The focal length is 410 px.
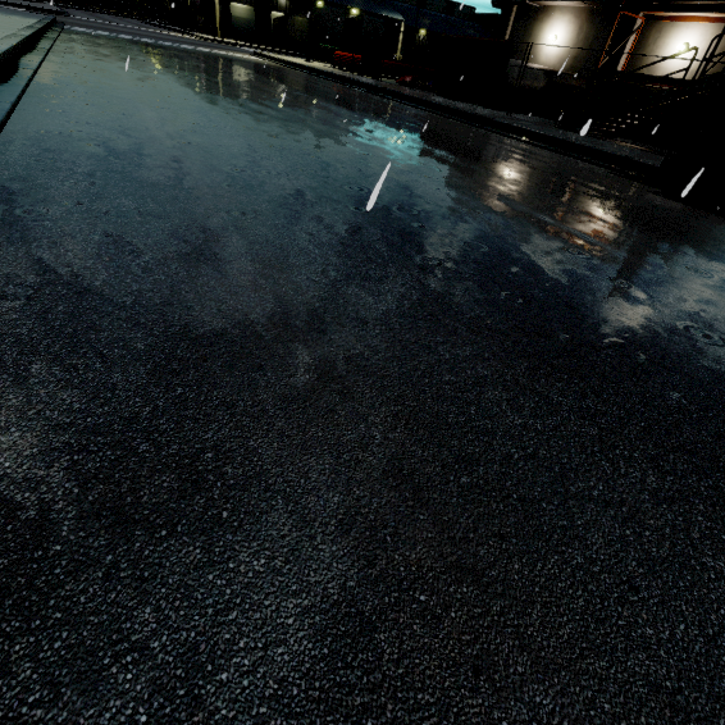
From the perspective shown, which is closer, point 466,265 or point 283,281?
point 283,281

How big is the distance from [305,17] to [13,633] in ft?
189

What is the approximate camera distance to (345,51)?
28.2m

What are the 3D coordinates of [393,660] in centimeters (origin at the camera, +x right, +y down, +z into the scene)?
(8, 75, 105)

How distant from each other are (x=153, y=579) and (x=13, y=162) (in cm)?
423

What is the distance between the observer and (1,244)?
2.45 m

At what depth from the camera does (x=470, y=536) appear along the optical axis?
1350 mm

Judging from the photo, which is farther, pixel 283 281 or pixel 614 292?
pixel 614 292

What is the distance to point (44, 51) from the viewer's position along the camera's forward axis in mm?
10245

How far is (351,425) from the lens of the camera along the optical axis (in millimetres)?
1672

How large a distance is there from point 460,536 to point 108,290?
212cm

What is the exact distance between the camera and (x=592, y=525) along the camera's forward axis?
56.9 inches

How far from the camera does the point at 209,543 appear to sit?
1218 mm

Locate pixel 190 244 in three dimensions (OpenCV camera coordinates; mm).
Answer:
(-1175, -813, 2820)

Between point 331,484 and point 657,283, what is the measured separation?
3609 millimetres

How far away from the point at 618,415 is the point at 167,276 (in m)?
2.55

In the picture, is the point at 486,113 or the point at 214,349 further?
the point at 486,113

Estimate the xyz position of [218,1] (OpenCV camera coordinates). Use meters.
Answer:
(-17.13, -43.03, 48.71)

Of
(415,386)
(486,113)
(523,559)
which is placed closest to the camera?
(523,559)

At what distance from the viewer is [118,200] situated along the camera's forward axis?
3.27 m

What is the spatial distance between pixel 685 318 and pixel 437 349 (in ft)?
7.22

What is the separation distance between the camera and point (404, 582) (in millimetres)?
1203

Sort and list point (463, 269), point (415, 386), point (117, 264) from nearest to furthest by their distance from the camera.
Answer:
1. point (415, 386)
2. point (117, 264)
3. point (463, 269)
